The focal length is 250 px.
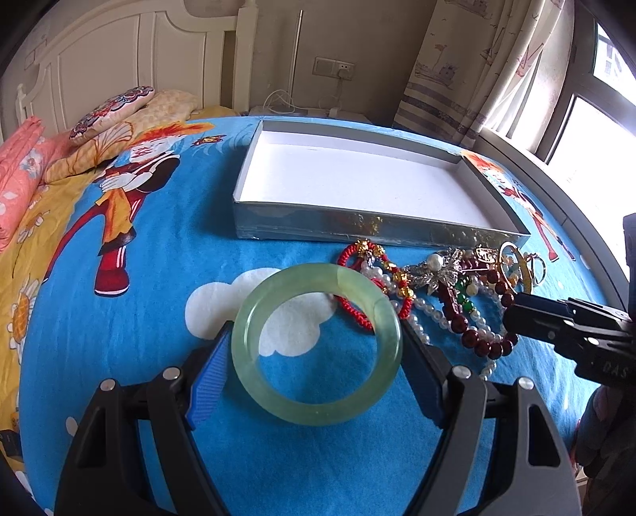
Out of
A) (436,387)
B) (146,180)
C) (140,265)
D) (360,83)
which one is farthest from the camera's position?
(360,83)

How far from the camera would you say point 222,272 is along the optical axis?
0.482ft

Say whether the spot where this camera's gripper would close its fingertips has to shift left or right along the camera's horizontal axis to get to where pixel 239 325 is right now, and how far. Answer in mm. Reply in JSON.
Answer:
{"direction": "left", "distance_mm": 34}

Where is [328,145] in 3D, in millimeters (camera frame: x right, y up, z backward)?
(15, 142, -278)

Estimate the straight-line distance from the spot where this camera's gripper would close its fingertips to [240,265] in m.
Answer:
0.06

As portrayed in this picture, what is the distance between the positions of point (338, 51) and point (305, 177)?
0.96 meters

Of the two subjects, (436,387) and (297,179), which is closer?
(436,387)

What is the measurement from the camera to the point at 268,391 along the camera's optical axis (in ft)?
0.29

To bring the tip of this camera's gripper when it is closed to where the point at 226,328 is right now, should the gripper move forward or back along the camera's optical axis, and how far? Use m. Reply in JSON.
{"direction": "back", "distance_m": 0.026}

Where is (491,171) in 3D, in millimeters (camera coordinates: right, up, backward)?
(369, 189, -395)

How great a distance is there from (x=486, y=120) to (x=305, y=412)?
0.79 m

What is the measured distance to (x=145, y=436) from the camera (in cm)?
7.5

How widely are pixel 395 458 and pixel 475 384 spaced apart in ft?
0.21

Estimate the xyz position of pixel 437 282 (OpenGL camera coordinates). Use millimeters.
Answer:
(79, -14, -147)

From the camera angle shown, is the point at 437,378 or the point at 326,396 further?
the point at 326,396

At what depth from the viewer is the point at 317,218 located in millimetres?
157

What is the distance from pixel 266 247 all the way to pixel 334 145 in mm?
184

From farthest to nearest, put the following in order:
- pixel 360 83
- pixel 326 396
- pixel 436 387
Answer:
pixel 360 83
pixel 326 396
pixel 436 387

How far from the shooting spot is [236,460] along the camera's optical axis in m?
0.08

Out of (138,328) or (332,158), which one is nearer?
(138,328)

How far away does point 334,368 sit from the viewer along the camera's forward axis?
11.9 centimetres

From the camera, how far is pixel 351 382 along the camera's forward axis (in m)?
0.12

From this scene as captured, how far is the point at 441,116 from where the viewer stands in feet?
2.26

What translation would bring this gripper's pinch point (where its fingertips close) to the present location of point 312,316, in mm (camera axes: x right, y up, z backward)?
(-3, 3, -7)

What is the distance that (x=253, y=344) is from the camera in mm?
101

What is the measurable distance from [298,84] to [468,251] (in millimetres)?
1027

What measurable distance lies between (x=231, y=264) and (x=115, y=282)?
0.289ft
